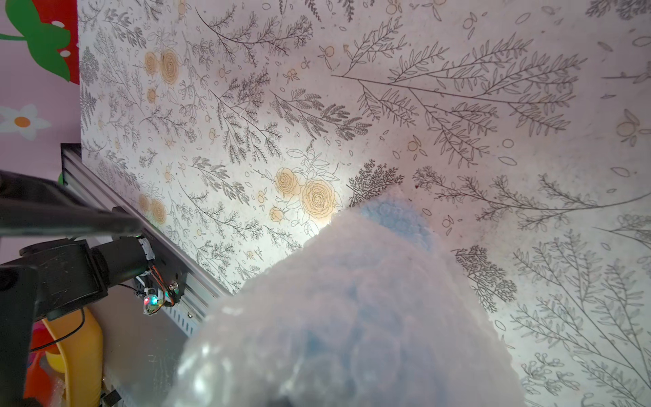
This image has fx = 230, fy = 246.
The spot at pixel 293,137 sits 23.6 cm from the camera.
The spot at pixel 565,205 and the spot at pixel 348,194 sit about 15.4 cm from each other.
The segment joining the spot at pixel 293,137 and the spot at pixel 58,313 has a length of 34.9 cm.
The distance from the camera to the spot at pixel 556,234 comes out to 15.7 cm.
